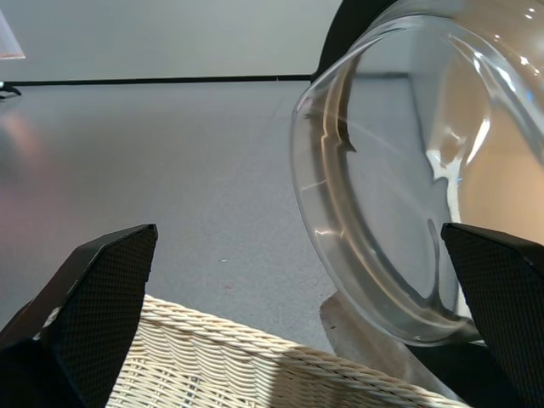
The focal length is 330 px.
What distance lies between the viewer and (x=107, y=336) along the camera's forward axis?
7.7 cm

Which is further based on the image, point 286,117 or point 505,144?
point 286,117

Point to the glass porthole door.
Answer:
[400, 195]

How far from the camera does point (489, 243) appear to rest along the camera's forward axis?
85 mm

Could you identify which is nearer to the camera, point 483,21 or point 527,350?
point 527,350

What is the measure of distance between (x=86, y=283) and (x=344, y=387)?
202mm

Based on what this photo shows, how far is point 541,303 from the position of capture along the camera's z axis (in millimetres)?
70

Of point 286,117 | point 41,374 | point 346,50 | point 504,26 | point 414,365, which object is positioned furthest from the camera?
point 286,117

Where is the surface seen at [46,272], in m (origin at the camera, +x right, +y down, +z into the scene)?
(-0.566, 0.178, 0.833)

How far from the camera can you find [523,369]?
0.248 ft

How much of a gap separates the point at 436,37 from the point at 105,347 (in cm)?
25.5

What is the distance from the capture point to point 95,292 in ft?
0.244

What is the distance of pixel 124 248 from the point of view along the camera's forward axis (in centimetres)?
8.9

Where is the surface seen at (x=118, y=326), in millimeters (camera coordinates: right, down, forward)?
(-38, 31, 82)

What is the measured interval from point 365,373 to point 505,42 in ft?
0.712

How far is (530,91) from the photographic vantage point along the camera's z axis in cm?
17.5

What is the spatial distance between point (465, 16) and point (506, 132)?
0.075 m

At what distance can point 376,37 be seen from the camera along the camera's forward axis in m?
0.260
